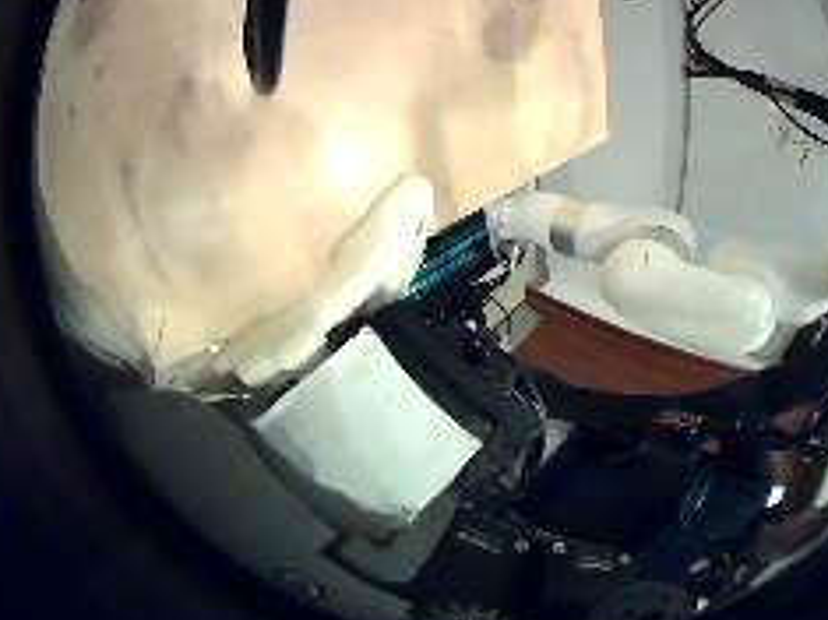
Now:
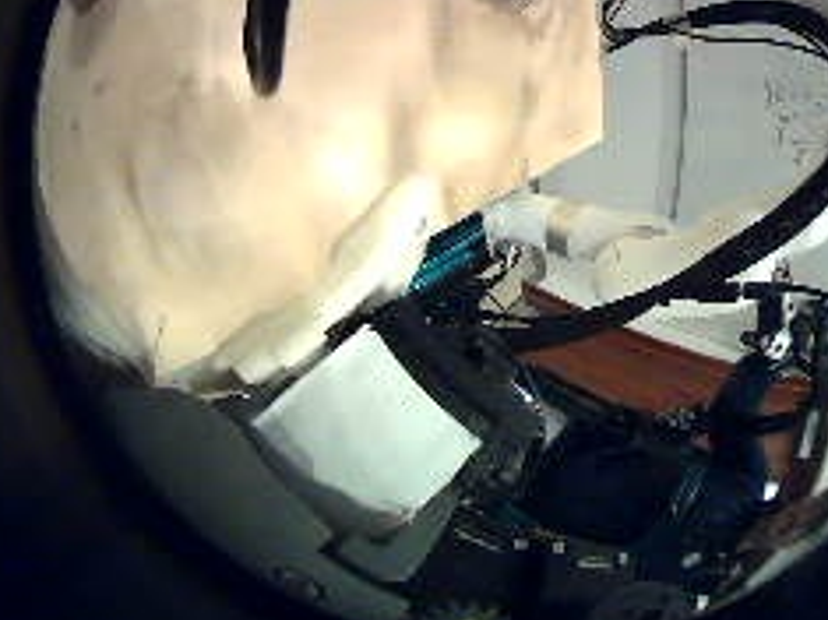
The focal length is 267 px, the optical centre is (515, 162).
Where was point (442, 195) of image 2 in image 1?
[443, 196]
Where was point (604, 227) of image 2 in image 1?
[611, 226]
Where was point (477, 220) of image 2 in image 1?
[479, 218]
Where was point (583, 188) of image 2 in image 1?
[586, 189]
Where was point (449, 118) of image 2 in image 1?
[451, 116]
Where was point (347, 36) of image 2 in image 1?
[347, 33]
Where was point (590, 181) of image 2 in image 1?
[593, 182]
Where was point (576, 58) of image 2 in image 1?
[582, 58]
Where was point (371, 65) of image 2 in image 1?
[372, 62]
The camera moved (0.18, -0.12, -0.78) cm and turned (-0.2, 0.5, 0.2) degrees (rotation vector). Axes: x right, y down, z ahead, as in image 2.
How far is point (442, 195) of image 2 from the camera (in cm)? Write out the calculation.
Match in image 1: (443, 196)
Lens distortion: small
Corrected for the turn = (443, 196) rotated by (0.2, -0.5, -0.2) degrees = (441, 195)
Shift in x = 441 - 442 = -1 px, too small to triangulate
Estimated depth ≈ 35.9 cm
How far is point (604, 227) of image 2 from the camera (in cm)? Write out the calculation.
Match in image 1: (611, 226)
Lens distortion: small
Corrected for the turn = (611, 226) rotated by (0.2, -0.5, -0.2) degrees = (609, 224)
Shift in x = 609 - 604 = 5 px, too small to triangulate
Estimated depth ≈ 36.4 cm
